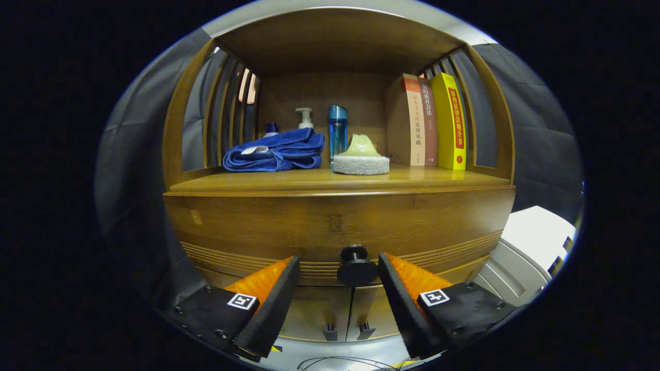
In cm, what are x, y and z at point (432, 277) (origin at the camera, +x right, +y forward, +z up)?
(6.8, 8.8, -6.8)

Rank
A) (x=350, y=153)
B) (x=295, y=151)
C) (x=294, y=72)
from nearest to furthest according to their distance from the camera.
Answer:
(x=350, y=153) → (x=295, y=151) → (x=294, y=72)

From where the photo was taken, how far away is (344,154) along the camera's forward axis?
0.715 feet

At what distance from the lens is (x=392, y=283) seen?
0.094 meters

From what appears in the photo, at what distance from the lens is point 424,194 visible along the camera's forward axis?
0.534 feet

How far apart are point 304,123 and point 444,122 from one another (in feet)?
1.250

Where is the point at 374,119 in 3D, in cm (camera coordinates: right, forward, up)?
(12.7, 48.8, 27.0)

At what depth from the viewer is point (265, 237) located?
0.533ft

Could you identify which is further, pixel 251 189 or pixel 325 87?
pixel 325 87

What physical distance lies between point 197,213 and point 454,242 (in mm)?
335

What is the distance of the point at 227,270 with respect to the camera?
16.1 centimetres

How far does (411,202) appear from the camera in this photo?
0.164 meters

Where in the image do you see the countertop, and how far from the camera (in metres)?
[341, 181], 0.167 metres

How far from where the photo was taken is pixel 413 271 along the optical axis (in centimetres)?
10.4

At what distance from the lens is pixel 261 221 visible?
160 millimetres

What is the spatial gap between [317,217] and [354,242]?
1.93 inches

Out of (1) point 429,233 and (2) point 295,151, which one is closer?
(1) point 429,233

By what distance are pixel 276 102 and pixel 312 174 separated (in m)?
0.438
